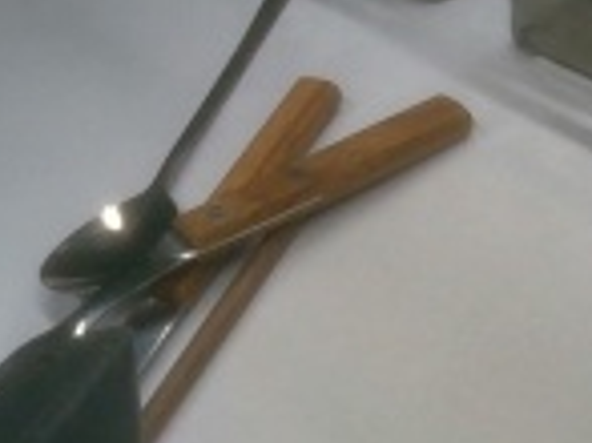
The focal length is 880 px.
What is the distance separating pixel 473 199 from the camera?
25.7 centimetres

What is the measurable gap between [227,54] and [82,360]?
10.23 inches

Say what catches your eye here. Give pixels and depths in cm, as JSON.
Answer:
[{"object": "spoon", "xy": [167, 171], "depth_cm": 29.0}]

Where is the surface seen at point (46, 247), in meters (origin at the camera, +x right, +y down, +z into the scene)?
(-0.076, 0.009, 0.278)

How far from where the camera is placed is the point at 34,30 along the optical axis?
0.37 m

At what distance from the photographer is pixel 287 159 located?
0.901ft

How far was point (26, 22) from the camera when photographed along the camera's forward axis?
381 mm

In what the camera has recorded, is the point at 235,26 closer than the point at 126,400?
No

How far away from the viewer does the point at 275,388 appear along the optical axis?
0.22 meters

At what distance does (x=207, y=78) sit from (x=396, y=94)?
72mm

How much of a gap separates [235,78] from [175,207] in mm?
70

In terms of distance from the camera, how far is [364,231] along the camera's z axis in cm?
25.6

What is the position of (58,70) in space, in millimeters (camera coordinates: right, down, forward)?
(-89, -56, 350)

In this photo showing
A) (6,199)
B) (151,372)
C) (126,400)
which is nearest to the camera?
(126,400)

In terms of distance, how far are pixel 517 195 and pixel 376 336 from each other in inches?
2.54

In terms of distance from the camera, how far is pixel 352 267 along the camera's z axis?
0.810ft

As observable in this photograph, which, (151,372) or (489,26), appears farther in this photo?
(489,26)

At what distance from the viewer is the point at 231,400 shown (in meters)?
0.22
